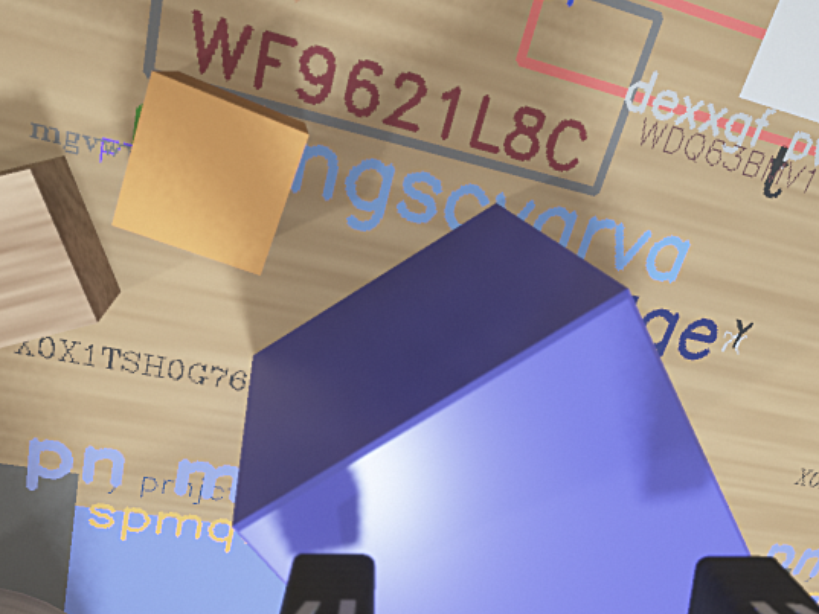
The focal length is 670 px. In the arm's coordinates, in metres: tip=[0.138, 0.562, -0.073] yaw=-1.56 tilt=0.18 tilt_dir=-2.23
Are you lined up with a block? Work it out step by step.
Block: pixel (485, 474)
Spot straight below the gripper: (506, 536)
Error right in the image ≈ -0.004 m
Error up in the image ≈ 0.010 m
Image right, in the arm's axes = (cos(yaw), sin(yaw)) = (cos(-1.56), sin(-1.56)) = (0.011, -1.000)
Image up, in the arm's axes = (-sin(yaw), cos(yaw)) = (1.000, 0.011)
Move = error right · image right + error up · image up = -0.004 · (0.011, -1.000) + 0.010 · (1.000, 0.011) = (0.010, 0.004) m
New position = tip + move = (0.138, 0.562) + (0.010, 0.004) = (0.148, 0.566) m
Distance to move = √(0.010² + 0.004²) = 0.011 m
Lined up (within 0.02 m)? 0.011 < 0.02, so yes
